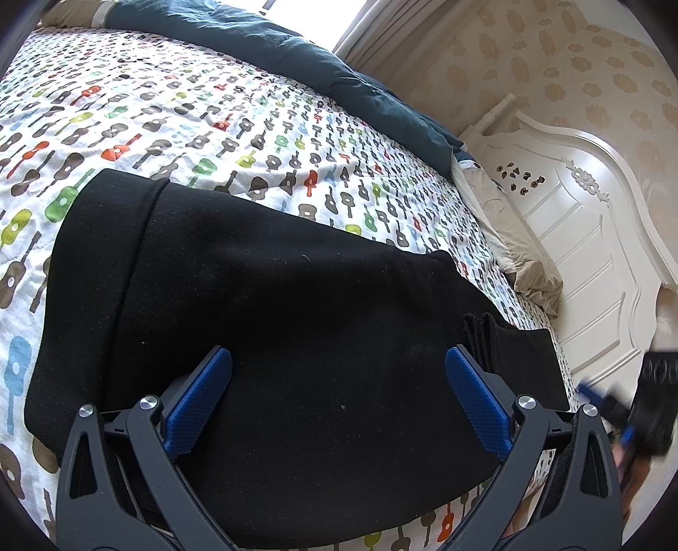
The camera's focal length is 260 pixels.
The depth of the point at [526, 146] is 87.9 centimetres.
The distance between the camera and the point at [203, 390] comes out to 8.1 centimetres.
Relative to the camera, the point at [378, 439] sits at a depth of 11.8 centimetres.
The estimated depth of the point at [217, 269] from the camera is 10.5 centimetres.
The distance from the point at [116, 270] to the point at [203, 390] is 6.2 centimetres.
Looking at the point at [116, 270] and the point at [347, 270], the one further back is the point at [347, 270].
